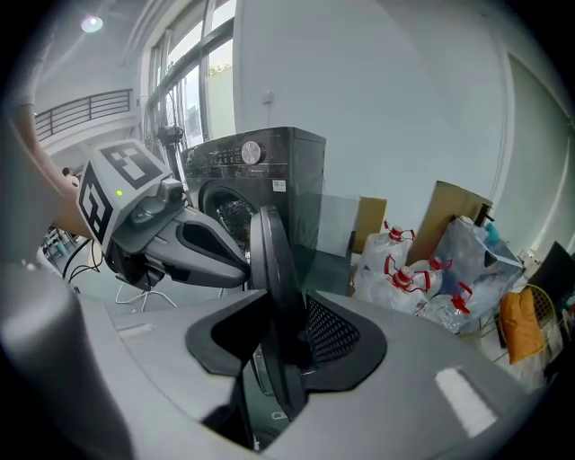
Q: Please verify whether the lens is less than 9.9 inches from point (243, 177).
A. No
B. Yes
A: A
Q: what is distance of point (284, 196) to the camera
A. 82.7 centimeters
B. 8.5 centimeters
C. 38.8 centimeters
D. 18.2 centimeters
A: C
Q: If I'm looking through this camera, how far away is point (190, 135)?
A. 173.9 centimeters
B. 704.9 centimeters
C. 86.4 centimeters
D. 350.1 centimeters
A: A
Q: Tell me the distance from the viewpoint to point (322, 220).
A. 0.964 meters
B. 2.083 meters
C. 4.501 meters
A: A
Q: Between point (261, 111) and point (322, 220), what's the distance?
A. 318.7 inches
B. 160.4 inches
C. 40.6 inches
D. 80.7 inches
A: C
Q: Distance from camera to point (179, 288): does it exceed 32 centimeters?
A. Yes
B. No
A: A
